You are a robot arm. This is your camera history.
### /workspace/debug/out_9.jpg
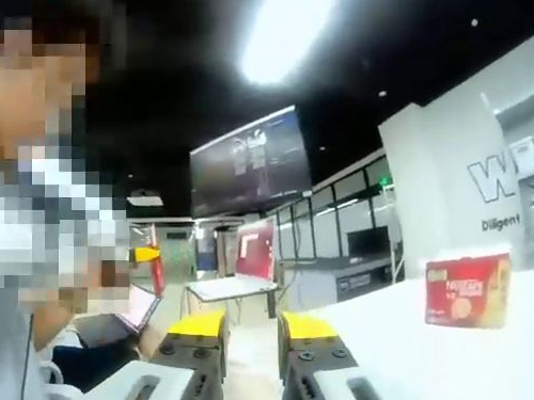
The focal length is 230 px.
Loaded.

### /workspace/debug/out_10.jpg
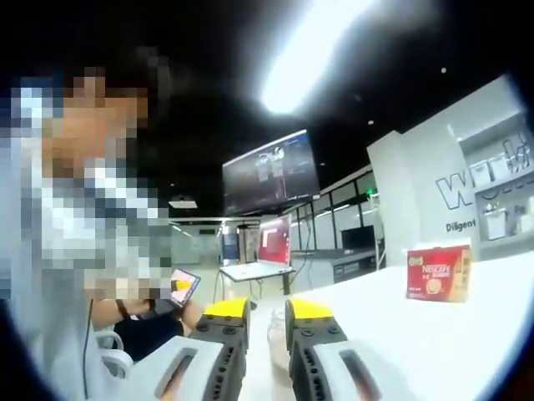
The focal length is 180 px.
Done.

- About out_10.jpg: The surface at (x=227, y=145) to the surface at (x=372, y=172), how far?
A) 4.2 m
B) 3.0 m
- B) 3.0 m
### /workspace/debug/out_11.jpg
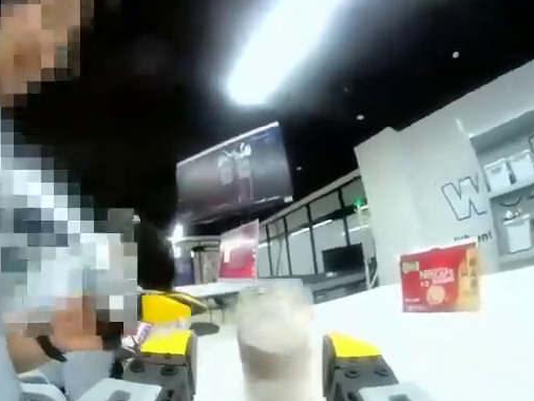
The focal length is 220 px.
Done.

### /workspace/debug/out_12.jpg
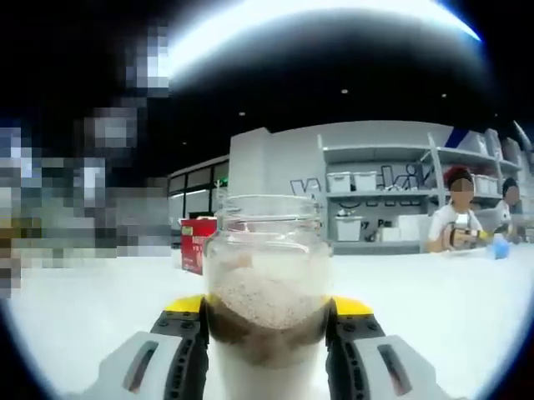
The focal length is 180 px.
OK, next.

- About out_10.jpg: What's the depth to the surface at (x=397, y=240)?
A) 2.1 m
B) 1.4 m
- A) 2.1 m
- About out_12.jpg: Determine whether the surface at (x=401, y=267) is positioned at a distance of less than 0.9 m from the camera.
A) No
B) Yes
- B) Yes
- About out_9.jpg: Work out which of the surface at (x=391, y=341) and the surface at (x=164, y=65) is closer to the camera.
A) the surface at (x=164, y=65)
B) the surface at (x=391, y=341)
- B) the surface at (x=391, y=341)
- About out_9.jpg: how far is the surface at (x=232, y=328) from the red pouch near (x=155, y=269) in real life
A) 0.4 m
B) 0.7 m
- A) 0.4 m
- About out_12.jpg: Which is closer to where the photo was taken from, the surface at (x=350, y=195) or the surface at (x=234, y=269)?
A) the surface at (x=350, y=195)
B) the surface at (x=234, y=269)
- B) the surface at (x=234, y=269)
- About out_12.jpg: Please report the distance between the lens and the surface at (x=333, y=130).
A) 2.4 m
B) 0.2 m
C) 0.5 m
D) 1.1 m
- A) 2.4 m
